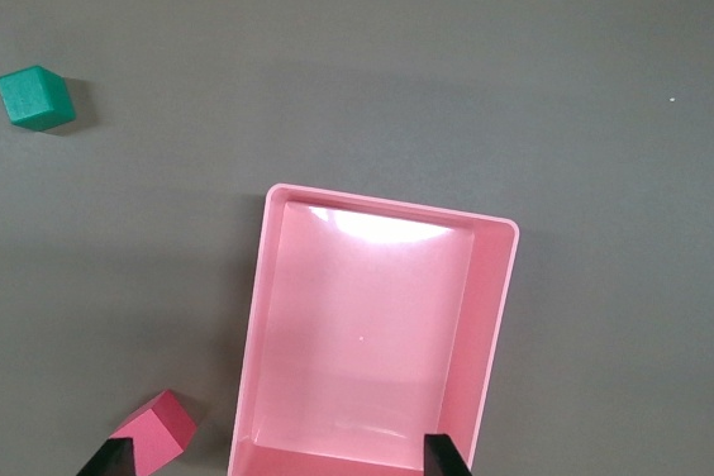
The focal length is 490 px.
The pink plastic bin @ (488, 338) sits 364 millimetres from the gripper's fingertips.
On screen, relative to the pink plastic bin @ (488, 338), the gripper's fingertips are lower.
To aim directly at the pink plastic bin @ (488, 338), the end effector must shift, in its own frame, down.
